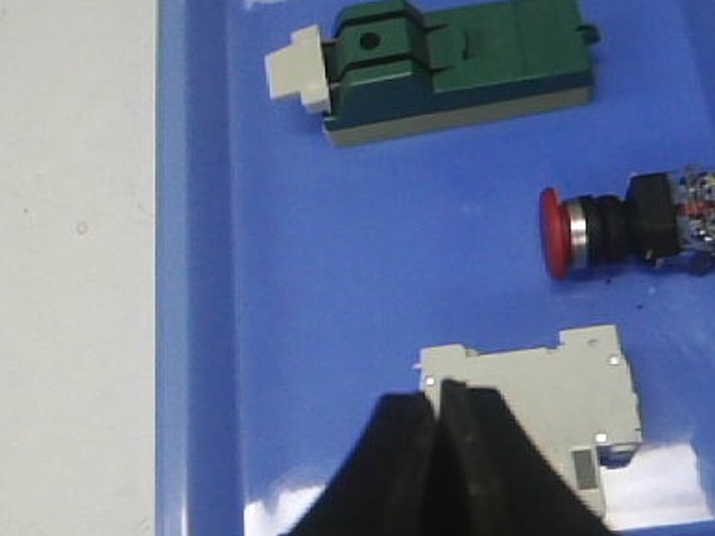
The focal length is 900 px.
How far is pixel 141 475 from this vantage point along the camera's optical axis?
0.385 metres

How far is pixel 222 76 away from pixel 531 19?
0.149 m

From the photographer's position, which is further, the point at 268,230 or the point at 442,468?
the point at 268,230

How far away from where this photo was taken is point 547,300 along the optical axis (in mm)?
369

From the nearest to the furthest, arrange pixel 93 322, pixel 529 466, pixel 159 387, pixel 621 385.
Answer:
pixel 529 466 → pixel 621 385 → pixel 159 387 → pixel 93 322

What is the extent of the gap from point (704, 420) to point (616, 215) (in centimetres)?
8.5

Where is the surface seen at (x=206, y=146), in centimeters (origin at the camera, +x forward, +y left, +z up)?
(41.2, 6.7, 5.4)

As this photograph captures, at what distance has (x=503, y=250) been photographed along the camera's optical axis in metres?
0.380

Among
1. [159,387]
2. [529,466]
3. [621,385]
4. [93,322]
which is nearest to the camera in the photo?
[529,466]

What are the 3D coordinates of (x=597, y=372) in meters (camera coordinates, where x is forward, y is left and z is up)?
(0.319, -0.086, -0.037)

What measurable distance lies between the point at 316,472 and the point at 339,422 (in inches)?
0.83

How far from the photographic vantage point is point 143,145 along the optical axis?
441mm

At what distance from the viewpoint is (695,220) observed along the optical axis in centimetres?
33.8

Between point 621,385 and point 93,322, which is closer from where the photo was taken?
point 621,385

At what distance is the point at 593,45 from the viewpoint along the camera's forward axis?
15.93 inches

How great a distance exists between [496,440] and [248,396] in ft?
0.946

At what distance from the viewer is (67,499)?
1.275ft

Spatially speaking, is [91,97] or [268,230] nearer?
[268,230]

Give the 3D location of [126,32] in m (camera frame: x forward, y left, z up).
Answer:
(0.466, 0.115, 0.119)

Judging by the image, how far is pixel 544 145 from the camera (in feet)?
1.289

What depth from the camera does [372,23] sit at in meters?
0.382

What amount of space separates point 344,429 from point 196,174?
0.422 ft

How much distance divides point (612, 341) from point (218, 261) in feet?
0.562
